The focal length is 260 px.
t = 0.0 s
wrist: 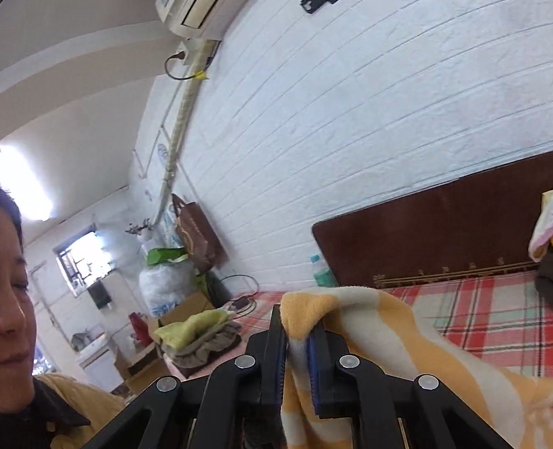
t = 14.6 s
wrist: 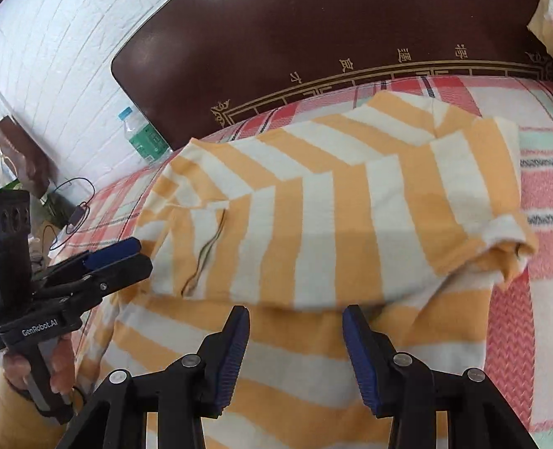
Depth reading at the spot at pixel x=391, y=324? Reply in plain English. 10.7 cm.
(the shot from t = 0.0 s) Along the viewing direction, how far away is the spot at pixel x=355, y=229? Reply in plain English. About 72.9 cm from the camera.
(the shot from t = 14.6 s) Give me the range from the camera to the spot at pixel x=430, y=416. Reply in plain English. Close to 4.3 cm.
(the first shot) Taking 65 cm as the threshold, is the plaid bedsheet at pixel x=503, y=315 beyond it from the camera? No
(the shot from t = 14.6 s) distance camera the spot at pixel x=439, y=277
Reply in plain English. Around 10.5 cm.
